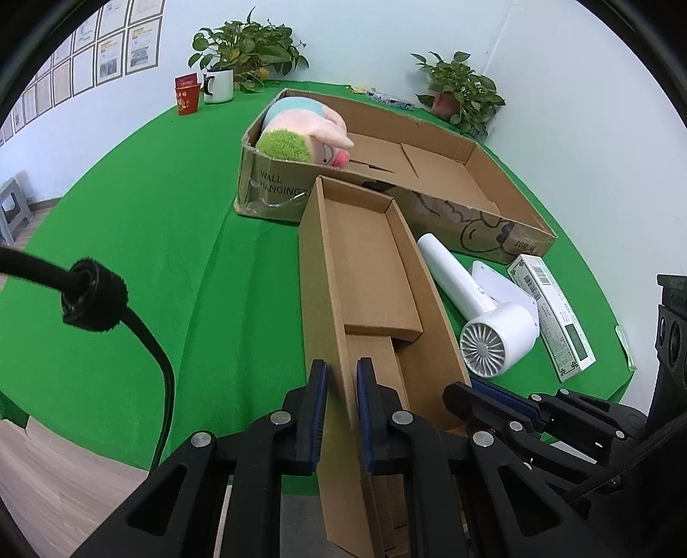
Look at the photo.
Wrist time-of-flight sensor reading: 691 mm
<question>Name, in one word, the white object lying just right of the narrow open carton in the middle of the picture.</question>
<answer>Hairdryer</answer>
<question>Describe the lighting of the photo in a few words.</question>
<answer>Bright, fairly even indoor lighting</answer>
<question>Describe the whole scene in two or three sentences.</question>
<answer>A black gripper reaches over a table covered in green cloth, with a narrow open cardboard box in front of it. A larger open cardboard box holding a plush toy sits behind, and a white hair dryer and a small white box lie to the right. Potted plants, a mug and a red cup stand toward the back, and framed papers hang on the white wall at the left.</answer>
<question>how far apart point (211, 106) and the long narrow brown cardboard box at (369, 274)
(in centimetres) A rough figure will do.</question>
<answer>83 centimeters</answer>
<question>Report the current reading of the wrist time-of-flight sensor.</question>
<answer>691 mm</answer>
<question>is the long narrow brown cardboard box at (369, 274) nearer to camera compared to point (428, 105)
Return a boolean.</question>
<answer>True</answer>
<question>At what distance from the camera does point (418, 130) appear in centimetres? A rough figure will do.</question>
<answer>55 centimeters</answer>
